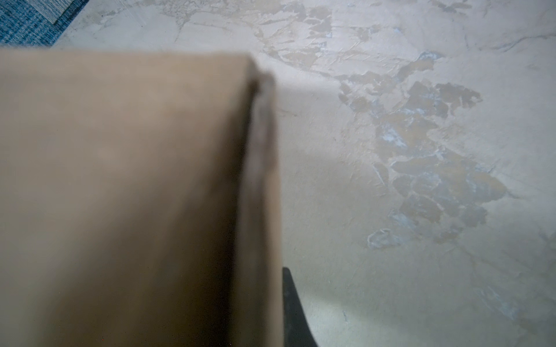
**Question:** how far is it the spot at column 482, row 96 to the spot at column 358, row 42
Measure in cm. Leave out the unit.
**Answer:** 13.1

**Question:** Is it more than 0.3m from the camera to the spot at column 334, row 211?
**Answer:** no

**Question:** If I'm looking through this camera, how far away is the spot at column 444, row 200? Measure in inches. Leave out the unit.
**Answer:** 6.3

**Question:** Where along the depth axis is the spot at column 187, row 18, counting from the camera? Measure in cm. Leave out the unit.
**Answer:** 30.4

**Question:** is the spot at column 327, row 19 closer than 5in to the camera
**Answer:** no

